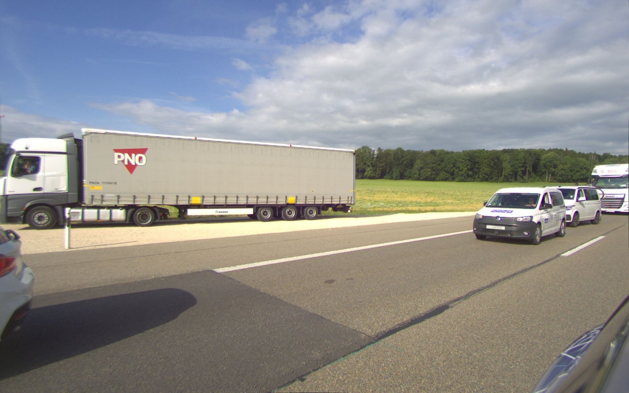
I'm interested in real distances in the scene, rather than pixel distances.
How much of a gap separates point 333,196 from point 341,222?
2.62 meters

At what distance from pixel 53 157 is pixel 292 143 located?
34.8ft

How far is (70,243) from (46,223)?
5.11 m

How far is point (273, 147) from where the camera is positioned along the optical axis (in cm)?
1731

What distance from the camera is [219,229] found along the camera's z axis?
13294 mm

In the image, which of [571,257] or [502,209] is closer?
[571,257]

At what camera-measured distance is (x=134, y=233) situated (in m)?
11.7

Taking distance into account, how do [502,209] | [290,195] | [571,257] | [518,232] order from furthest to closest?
[290,195] > [502,209] > [518,232] > [571,257]

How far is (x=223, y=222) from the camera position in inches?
649

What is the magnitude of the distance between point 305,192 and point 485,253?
36.5 ft

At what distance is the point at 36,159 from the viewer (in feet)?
48.8

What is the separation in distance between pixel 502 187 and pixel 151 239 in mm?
12214

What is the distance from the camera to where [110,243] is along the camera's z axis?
9605 millimetres

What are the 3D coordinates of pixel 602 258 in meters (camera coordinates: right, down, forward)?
(6.79, 1.47, 7.56)

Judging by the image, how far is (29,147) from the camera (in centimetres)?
1300

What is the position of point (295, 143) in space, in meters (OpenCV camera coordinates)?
(-0.83, -2.55, 17.63)

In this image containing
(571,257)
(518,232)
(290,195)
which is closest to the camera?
(571,257)

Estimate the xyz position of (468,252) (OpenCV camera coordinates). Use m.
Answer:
(4.04, 1.46, 8.28)

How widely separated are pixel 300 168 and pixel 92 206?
9.94 metres

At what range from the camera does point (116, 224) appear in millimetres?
15306

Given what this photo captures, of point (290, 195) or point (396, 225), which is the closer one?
point (396, 225)

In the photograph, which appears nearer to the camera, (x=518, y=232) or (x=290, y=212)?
(x=518, y=232)

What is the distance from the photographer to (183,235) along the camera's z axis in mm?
11408
